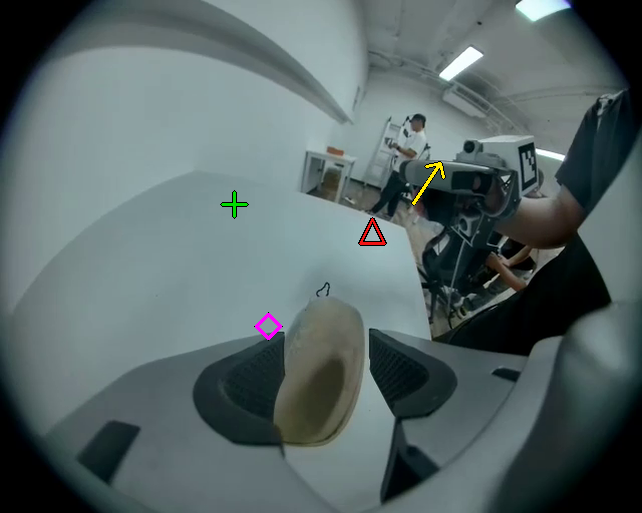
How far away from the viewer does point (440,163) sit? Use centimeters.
11.5 cm
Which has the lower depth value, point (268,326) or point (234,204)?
point (268,326)
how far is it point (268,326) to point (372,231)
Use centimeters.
40.0 cm
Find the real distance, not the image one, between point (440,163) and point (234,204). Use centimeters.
50.6 cm
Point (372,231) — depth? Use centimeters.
47.1 cm
